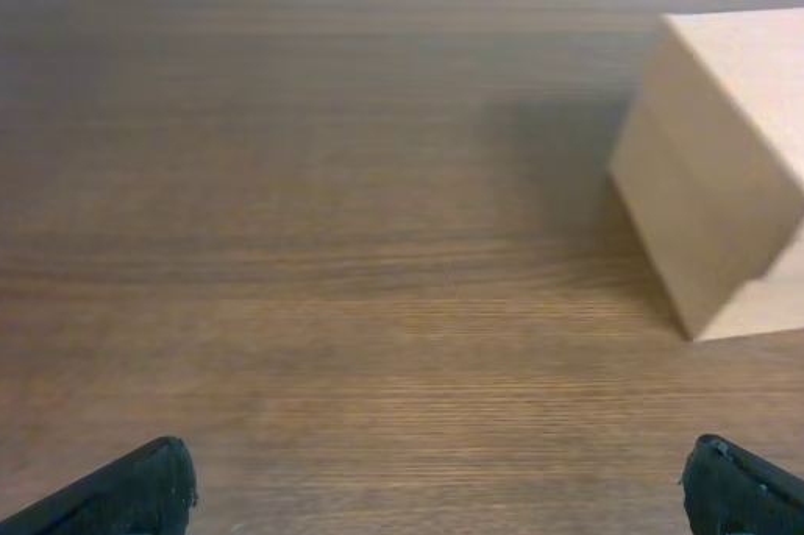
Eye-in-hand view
distance, fingertips to the box at (778, 158) (mm):
180
